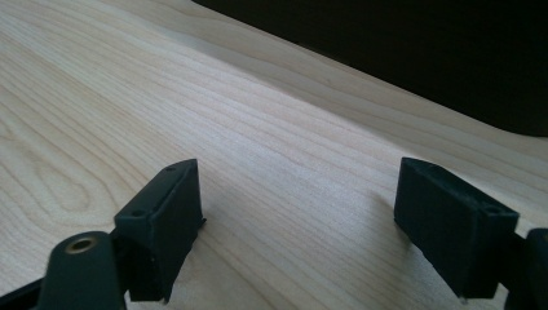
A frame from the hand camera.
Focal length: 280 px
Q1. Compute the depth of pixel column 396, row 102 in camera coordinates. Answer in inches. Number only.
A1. 5.2

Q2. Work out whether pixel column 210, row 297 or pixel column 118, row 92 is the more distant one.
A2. pixel column 118, row 92

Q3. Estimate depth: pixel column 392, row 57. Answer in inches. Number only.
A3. 4.9

